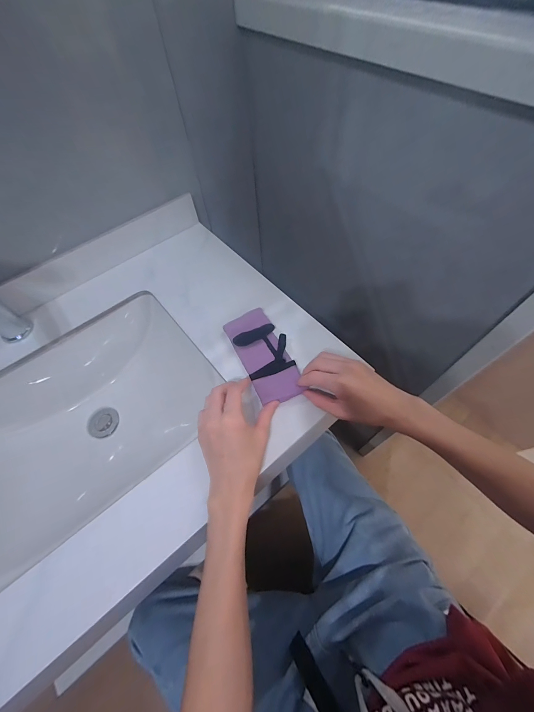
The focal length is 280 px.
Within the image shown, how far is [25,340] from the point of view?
1.573ft

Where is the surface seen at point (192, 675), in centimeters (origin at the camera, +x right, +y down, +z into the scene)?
(-7.2, 30.6, 26.7)

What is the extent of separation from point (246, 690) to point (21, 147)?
0.692 m

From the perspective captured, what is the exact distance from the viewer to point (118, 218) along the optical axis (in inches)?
20.13

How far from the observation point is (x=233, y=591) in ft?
0.946

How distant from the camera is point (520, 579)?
0.854 meters

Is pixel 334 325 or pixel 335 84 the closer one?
pixel 335 84

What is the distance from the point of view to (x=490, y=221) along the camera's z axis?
357 mm

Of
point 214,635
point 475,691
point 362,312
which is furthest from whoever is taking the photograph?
point 362,312

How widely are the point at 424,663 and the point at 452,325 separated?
47.3cm

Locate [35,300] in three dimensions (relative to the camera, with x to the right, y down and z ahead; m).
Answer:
(-0.396, -0.096, 0.478)

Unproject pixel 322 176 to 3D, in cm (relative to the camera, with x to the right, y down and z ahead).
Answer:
(10.0, -32.0, 49.6)

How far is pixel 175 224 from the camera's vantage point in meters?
0.571

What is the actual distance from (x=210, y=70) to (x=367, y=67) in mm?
263

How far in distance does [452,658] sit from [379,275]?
55.9 centimetres

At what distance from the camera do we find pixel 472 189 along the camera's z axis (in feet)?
1.171

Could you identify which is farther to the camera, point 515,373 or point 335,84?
point 515,373

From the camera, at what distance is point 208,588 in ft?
0.948

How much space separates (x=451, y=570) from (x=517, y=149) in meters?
1.258

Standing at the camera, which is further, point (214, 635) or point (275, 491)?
point (275, 491)

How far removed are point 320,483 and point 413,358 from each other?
1.089 feet

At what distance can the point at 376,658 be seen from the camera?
1.258 feet

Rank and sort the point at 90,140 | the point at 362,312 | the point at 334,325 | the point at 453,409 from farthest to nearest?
1. the point at 453,409
2. the point at 334,325
3. the point at 362,312
4. the point at 90,140
